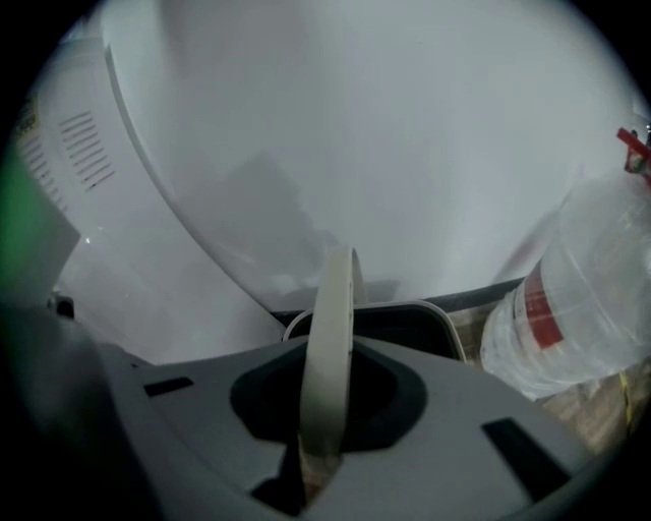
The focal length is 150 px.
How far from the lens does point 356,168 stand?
149mm

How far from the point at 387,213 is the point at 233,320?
0.349 m

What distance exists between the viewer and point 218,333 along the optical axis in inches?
9.46

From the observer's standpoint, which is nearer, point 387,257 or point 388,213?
point 388,213

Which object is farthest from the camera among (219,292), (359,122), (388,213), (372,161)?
(219,292)

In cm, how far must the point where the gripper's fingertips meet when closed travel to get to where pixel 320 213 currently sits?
14.2

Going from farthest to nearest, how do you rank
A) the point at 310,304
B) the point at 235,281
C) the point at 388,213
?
the point at 310,304 → the point at 235,281 → the point at 388,213

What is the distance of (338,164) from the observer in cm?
14.8

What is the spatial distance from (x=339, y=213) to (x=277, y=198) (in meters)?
0.081

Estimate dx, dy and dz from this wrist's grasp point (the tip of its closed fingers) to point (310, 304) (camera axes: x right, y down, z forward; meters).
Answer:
(-0.039, 0.057, 0.264)

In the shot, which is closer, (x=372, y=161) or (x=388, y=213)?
(x=372, y=161)

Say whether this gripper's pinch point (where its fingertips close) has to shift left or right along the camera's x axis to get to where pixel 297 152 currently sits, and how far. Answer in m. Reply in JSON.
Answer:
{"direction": "left", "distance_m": 0.026}

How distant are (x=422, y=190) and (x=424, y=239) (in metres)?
0.080

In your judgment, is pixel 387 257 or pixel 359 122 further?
pixel 387 257

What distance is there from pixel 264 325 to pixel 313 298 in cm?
16.5

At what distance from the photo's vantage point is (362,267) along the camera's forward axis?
0.858ft

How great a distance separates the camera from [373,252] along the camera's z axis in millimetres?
236

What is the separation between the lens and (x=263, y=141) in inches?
5.12

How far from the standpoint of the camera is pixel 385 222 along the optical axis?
195 millimetres

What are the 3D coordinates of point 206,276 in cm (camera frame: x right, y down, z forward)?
(-22.7, 3.0, 23.9)

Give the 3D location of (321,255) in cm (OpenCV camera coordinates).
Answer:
(-1.2, -0.7, 24.8)

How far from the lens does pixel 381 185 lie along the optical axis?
0.160 metres

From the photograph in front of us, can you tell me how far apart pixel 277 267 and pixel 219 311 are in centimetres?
14.9

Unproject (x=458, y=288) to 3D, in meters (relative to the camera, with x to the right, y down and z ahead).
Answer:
(0.301, 0.066, 0.293)

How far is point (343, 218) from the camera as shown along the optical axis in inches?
7.69

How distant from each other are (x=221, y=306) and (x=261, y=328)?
139 millimetres

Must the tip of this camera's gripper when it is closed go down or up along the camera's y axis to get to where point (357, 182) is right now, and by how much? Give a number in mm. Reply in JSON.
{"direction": "up", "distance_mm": 141}
